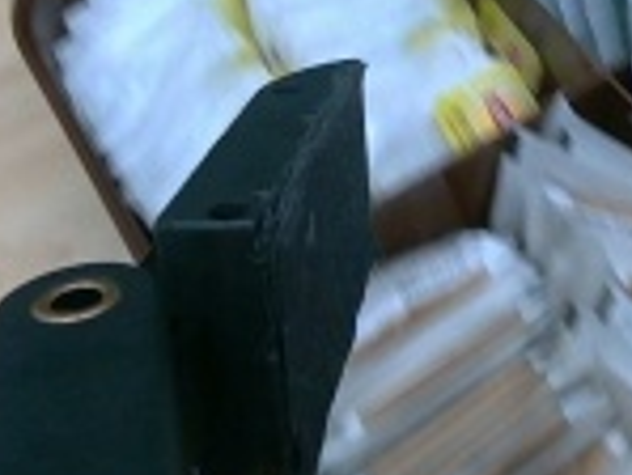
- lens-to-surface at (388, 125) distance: 26.8 centimetres
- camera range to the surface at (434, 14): 28.3 centimetres
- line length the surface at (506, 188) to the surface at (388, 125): 4.4 centimetres
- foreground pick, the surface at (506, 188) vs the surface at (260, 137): the surface at (260, 137)
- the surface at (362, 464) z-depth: 20.3 centimetres
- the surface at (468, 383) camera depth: 21.0 centimetres
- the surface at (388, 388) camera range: 21.3 centimetres
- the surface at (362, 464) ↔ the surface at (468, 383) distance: 2.9 centimetres
